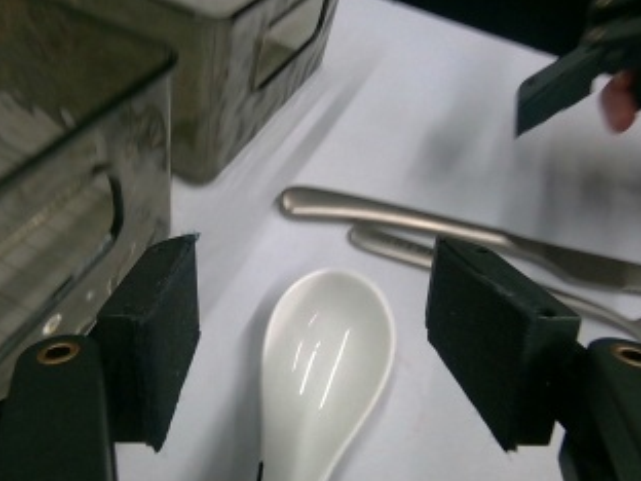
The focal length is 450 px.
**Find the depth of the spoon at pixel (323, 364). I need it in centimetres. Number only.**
15.9

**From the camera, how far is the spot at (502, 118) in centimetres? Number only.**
30.0

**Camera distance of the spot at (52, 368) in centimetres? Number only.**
5.7

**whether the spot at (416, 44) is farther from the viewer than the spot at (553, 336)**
Yep.

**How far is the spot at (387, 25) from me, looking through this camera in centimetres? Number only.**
35.3

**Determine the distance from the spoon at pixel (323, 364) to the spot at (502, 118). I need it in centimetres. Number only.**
22.0

